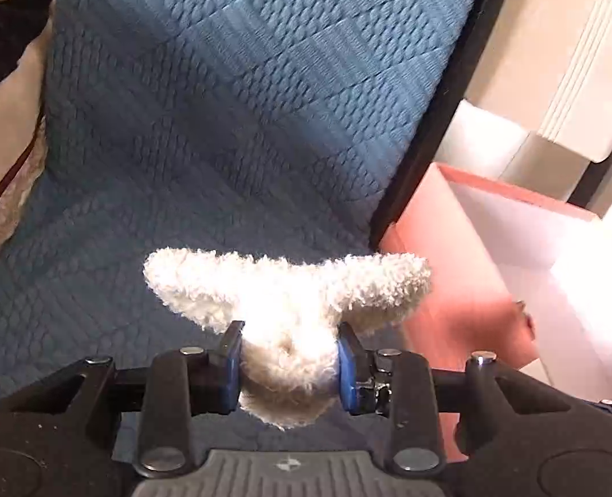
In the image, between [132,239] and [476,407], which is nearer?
[476,407]

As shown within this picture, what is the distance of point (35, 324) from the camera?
26.4 centimetres

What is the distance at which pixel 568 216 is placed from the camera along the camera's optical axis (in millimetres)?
487

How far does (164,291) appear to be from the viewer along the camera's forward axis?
0.149 m

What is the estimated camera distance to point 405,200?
43.3 centimetres

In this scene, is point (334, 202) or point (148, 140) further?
point (334, 202)

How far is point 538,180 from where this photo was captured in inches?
30.36

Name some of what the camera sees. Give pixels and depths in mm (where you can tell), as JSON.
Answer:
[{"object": "pink box", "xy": [493, 245]}, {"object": "blue quilted mattress", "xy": [235, 73], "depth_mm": 347}, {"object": "white chair", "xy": [590, 44], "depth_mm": 364}]

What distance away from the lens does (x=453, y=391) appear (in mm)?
97

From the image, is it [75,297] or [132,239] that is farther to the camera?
[132,239]

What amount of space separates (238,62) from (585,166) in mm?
550

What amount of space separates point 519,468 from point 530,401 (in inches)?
1.14

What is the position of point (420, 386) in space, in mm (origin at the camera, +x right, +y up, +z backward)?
(25, -30, -88)

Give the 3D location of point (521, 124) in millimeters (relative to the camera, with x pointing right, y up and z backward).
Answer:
(241, 136, -420)

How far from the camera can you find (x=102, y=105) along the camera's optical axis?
33.7 centimetres

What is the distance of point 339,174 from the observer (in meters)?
0.429

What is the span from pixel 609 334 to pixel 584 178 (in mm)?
225

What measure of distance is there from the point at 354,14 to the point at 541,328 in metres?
0.414
